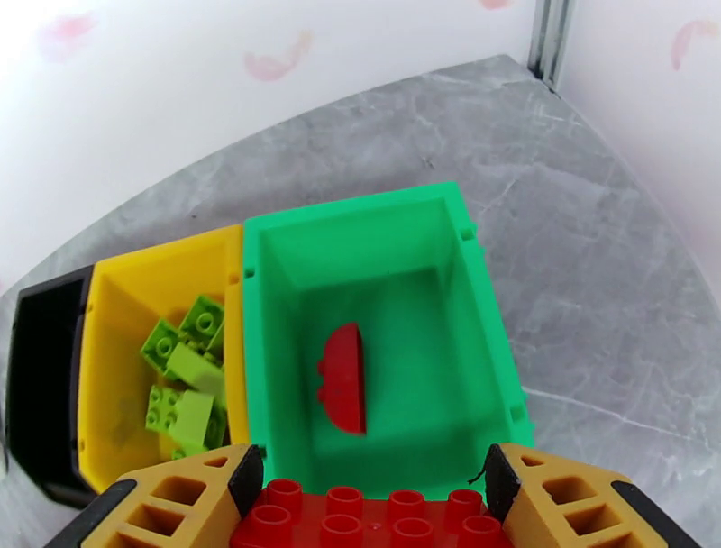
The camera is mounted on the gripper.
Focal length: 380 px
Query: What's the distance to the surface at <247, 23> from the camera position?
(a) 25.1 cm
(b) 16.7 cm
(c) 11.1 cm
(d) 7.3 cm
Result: (a) 25.1 cm
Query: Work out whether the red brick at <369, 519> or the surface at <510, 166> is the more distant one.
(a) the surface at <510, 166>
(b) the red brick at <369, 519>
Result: (a) the surface at <510, 166>
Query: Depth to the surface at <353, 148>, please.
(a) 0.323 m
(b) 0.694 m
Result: (a) 0.323 m
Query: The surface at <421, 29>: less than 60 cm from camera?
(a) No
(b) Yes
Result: (b) Yes
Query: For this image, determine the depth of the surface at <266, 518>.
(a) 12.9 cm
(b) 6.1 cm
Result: (b) 6.1 cm
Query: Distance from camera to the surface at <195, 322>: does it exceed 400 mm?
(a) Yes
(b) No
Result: (b) No
